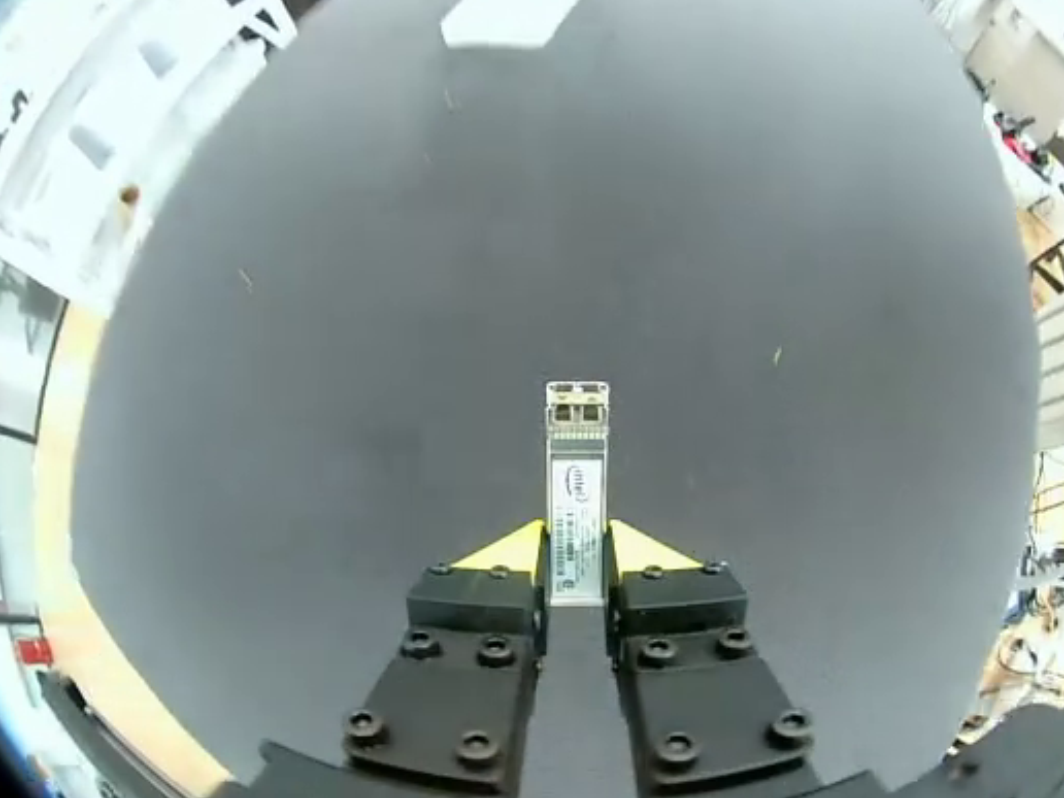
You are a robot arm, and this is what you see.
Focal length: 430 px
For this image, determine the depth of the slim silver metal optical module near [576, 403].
10.4 cm
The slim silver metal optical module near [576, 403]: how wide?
1.4 cm
